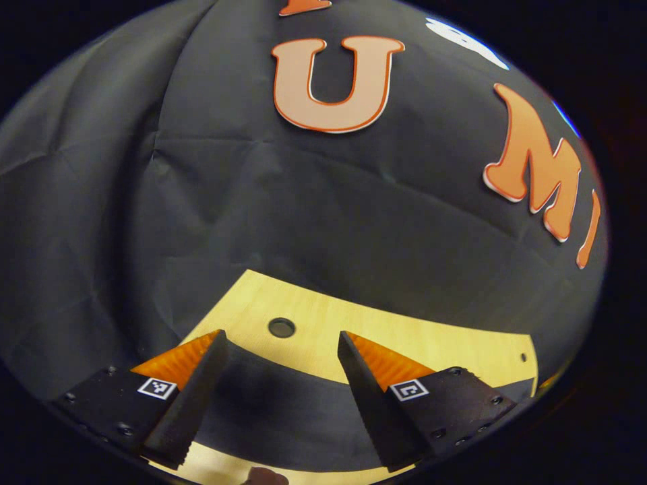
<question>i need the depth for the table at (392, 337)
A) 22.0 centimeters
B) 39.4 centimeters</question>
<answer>B</answer>
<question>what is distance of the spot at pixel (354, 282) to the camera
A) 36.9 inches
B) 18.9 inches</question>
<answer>B</answer>
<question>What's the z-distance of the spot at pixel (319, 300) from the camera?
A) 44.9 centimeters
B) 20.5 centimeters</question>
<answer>A</answer>
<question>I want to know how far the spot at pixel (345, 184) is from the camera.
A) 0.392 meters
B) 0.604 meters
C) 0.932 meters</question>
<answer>A</answer>
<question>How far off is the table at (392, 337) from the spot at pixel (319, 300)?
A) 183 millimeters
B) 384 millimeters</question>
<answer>A</answer>
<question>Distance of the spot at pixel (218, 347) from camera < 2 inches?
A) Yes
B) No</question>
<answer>B</answer>
